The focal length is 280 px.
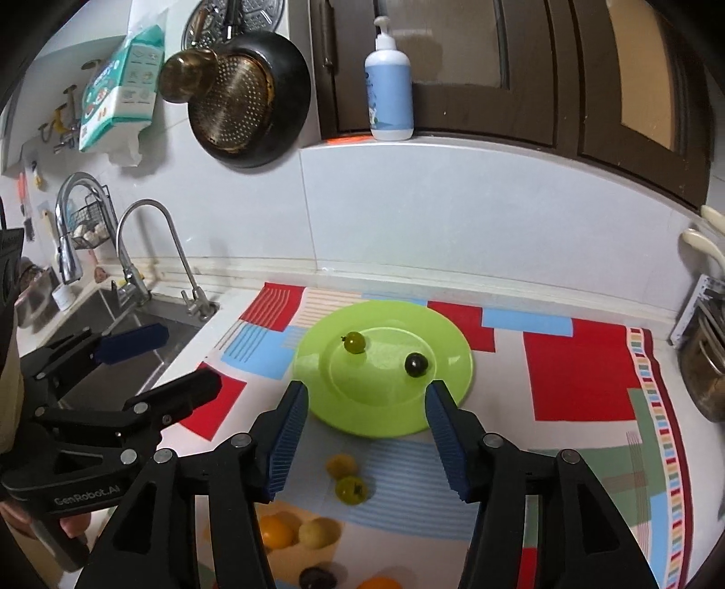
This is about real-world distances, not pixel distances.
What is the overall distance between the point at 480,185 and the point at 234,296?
46.7 cm

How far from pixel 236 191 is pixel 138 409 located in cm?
42.6

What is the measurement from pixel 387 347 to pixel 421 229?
0.169m

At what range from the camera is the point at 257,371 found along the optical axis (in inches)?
13.73

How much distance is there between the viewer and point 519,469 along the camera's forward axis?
0.061m

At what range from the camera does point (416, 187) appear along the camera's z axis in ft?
1.105

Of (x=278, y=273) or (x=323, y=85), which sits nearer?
(x=323, y=85)

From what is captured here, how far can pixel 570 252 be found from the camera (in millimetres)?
318

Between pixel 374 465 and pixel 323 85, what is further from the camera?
pixel 323 85

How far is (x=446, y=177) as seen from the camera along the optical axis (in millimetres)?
317

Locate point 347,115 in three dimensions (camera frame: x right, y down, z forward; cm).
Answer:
(-2.9, -29.9, 35.0)

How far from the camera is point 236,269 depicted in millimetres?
500

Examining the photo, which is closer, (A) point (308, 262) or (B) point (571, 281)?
(B) point (571, 281)

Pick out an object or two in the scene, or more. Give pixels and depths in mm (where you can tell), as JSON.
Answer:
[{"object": "perforated strainer", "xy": [231, 104], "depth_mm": 268}, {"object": "dark pan", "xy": [254, 100], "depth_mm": 261}, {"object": "yellow fruit", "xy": [351, 490], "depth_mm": 204}, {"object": "ledge before dark cabinet doors", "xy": [567, 77]}, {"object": "tissue pack", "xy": [123, 86]}, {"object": "patterned mat", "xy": [580, 376], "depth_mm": 290}]

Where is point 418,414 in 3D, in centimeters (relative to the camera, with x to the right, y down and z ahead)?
(5.4, 10.7, 27.3)

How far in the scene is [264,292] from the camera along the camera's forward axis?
18.53 inches

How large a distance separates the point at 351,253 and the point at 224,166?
0.881ft

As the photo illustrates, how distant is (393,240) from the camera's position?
1.297 ft
